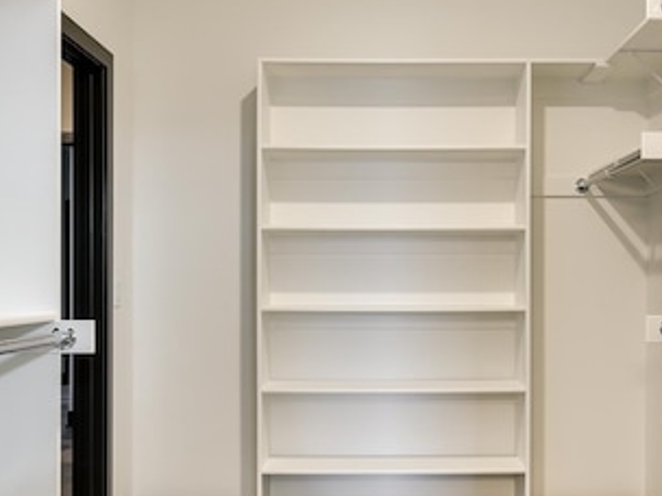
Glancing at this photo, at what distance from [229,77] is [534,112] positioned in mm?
1290

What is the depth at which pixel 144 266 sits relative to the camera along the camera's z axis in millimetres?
3378

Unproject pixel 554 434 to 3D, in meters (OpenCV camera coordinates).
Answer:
(0.95, 0.79, 3.23)

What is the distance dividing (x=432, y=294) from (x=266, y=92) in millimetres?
1053

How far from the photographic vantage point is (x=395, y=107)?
3299mm

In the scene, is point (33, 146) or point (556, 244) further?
point (556, 244)

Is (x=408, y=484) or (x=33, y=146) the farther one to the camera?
(x=408, y=484)

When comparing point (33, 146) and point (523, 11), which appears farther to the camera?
point (523, 11)

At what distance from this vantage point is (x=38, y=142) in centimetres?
192

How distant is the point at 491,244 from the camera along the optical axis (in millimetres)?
3253

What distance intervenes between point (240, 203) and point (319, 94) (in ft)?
1.83

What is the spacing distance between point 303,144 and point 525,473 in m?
1.56

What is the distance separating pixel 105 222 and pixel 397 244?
115 centimetres

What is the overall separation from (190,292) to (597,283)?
5.64 ft

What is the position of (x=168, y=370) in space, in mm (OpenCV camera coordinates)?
(-674, 521, 3342)

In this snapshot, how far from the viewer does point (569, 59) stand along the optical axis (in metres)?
3.02

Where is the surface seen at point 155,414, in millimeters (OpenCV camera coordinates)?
(-730, 705, 3339)

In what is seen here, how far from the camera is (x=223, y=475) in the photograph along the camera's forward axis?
130 inches

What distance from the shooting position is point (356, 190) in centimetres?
329

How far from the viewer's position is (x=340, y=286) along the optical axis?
3291 millimetres

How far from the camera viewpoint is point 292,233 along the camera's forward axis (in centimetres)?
325
